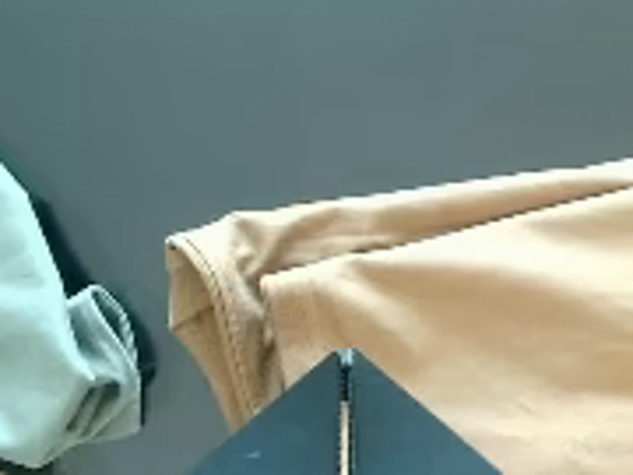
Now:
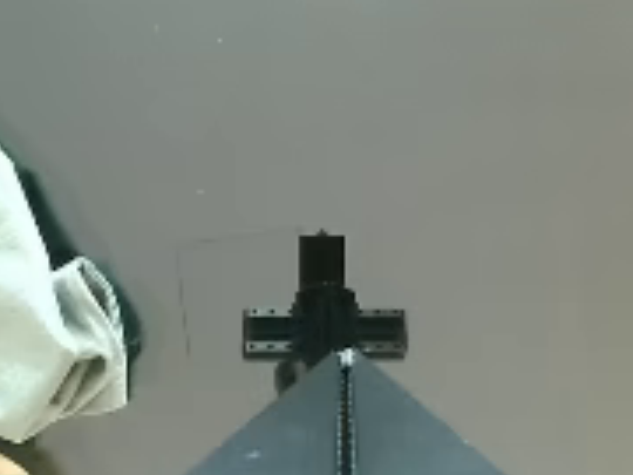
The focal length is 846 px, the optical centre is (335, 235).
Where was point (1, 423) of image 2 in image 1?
[20, 450]
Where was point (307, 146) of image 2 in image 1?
[315, 170]
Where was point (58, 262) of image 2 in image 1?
[72, 289]
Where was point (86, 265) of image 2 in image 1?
[100, 292]
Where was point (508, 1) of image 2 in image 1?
[508, 24]
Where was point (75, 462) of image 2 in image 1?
out of view
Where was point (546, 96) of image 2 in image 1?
[549, 116]
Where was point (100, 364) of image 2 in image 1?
[114, 389]
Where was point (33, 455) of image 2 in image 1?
out of view
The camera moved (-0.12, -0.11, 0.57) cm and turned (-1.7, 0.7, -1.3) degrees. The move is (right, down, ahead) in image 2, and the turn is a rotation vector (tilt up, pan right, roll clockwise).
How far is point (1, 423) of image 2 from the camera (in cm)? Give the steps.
Same point in image 1: (20, 450)
Lens distortion: small
Without the rotation = (20, 450) rotated by (1.7, -0.7, 1.3) degrees = (6, 417)
Disparity in y = 417 − 423 = -6 px, too small to triangulate
Estimated depth ≈ 36.2 cm
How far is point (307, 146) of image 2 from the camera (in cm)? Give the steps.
Same point in image 1: (315, 170)
Lens distortion: small
Without the rotation = (315, 170) rotated by (1.7, -0.7, 1.3) degrees = (306, 144)
Disparity in y = 144 − 146 = -2 px, too small to triangulate
Estimated depth ≈ 40.7 cm
